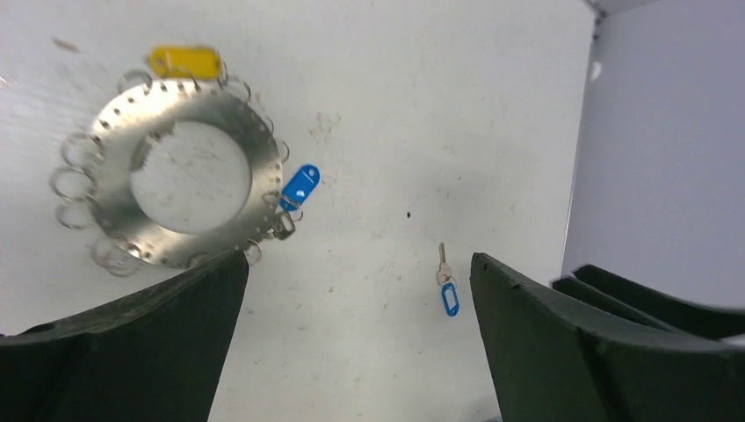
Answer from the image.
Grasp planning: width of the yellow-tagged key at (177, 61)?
0.023 m
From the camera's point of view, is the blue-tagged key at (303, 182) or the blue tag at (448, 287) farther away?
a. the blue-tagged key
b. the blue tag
b.
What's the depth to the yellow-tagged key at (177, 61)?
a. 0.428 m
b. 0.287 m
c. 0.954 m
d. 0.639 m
b.
